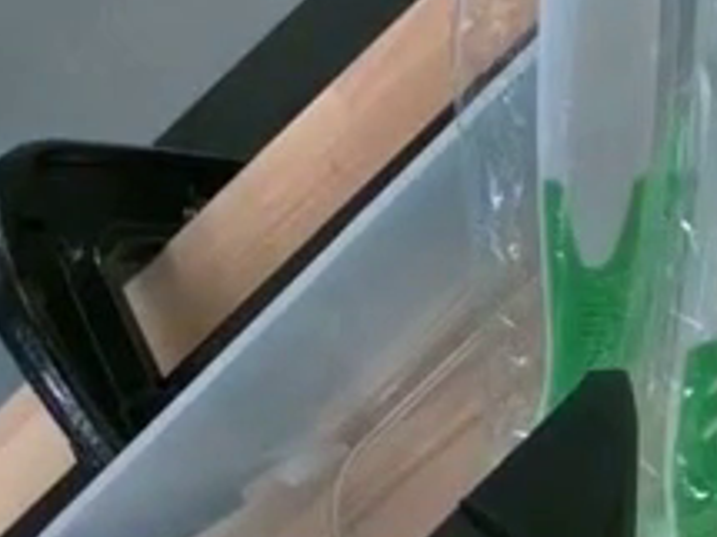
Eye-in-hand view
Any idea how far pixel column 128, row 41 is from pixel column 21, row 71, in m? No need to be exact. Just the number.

0.13

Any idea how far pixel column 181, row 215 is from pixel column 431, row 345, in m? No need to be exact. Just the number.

0.07

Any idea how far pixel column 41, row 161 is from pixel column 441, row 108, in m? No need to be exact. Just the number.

0.08

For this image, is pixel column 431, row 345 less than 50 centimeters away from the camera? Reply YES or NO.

YES.

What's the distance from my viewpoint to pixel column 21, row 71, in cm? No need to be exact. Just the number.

129

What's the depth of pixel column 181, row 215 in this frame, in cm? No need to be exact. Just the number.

25

